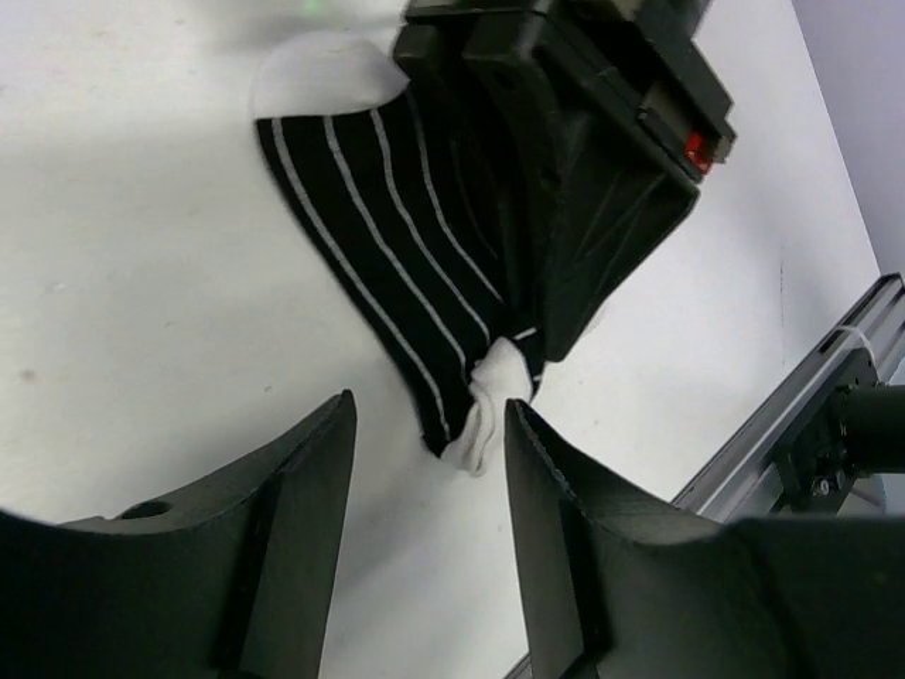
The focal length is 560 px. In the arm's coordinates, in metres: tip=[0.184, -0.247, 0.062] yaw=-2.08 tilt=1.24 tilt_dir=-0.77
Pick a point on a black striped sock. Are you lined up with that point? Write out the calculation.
Black striped sock: pixel (395, 228)
Spot straight below the gripper: (342, 425)
Error right in the picture ≈ 0.012 m
Error up in the picture ≈ 0.073 m
Picture right, in the arm's axes = (cos(yaw), sin(yaw)) = (cos(-2.08), sin(-2.08)) = (-0.487, -0.873)
Picture up, in the arm's axes = (-sin(yaw), cos(yaw)) = (0.873, -0.487)
Move = error right × picture right + error up × picture up = 0.012 × (-0.487, -0.873) + 0.073 × (0.873, -0.487) = (0.058, -0.046) m
New position = tip + move = (0.184, -0.247) + (0.058, -0.046) = (0.242, -0.293) m
Length of the move = √(0.058² + (-0.046)²) = 0.074 m
Lined up (within 0.02 m)? 0.074 ≥ 0.02, so no
